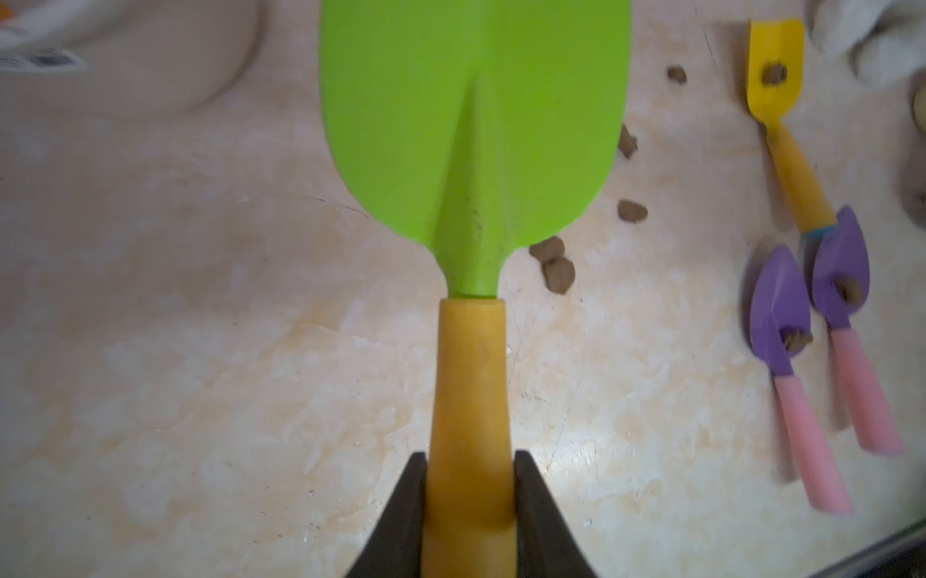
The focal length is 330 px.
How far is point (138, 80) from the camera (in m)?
0.18
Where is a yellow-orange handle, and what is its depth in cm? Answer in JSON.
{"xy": [470, 534], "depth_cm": 7.2}
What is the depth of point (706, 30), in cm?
33.1
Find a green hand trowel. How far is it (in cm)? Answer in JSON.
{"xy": [474, 95], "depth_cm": 7.3}
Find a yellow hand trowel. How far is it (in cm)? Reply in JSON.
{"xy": [776, 39], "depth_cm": 32.3}
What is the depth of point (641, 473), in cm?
27.3
